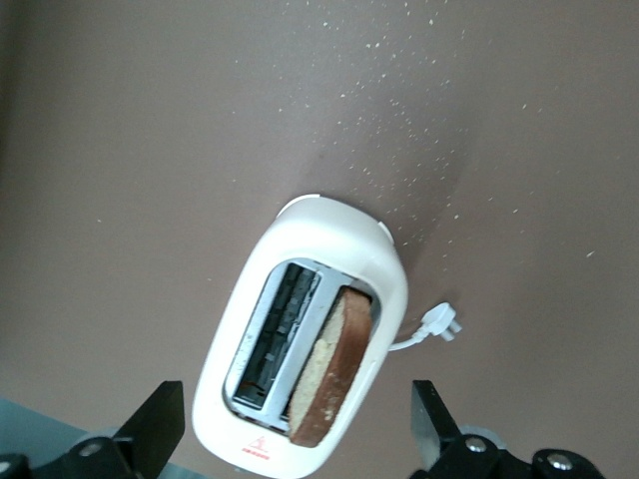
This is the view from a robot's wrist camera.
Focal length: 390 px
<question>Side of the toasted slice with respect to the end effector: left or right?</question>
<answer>From what I can see, right.</answer>
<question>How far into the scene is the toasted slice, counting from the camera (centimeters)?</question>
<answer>About 23.3 cm.</answer>
